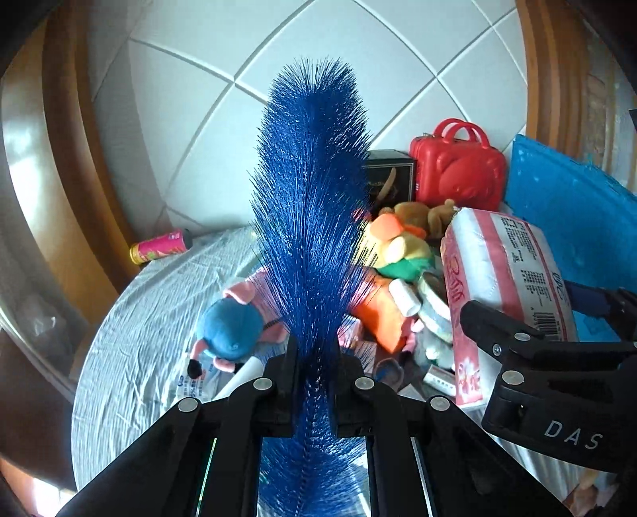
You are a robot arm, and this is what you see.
(1) Give me the range from the camera to the pink can at (159, 247). [centimeters] Roughly is fine. Don't use digits.
Solution: Sixty-one centimetres
(2) At what distance from the camera does the point at (139, 386) appear? [centimeters] Roughly is fine. Don't use digits.
Solution: Thirty-three centimetres
(3) Is the point at (143, 228) nearer to the camera than the long blue bristle brush at (313, 207), or the other way round?
Solution: The long blue bristle brush at (313, 207)
(4) Does the point at (282, 216) sit beyond the 20 centimetres mark from the camera?
Solution: No
(5) The point at (413, 300) is how far from the camera? [centimeters] Roughly is fine. Don't use digits.
Solution: Thirty centimetres
